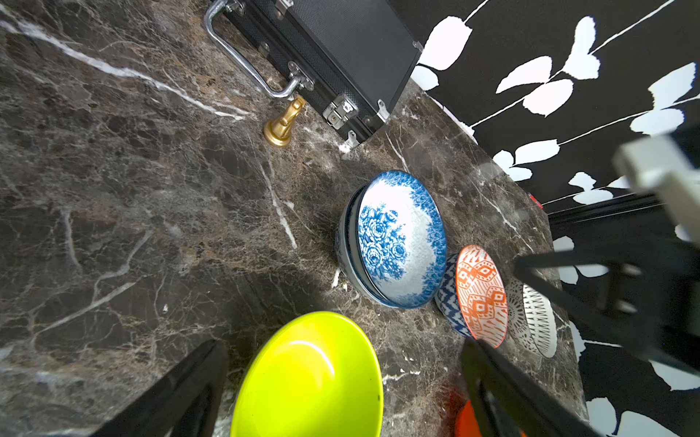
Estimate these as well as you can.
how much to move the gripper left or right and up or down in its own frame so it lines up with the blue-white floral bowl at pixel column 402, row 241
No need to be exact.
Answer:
right 7 centimeters; down 7 centimeters
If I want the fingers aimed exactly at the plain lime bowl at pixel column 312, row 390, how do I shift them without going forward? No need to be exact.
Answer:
left 3 centimeters; down 13 centimeters
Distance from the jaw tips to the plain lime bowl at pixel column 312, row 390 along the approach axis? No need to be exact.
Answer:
6 centimeters
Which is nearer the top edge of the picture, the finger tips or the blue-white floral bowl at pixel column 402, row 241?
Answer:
the blue-white floral bowl at pixel column 402, row 241
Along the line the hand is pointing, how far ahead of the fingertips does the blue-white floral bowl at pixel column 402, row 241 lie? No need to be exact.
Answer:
17 centimeters
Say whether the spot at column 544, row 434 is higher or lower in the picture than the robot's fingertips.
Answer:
lower
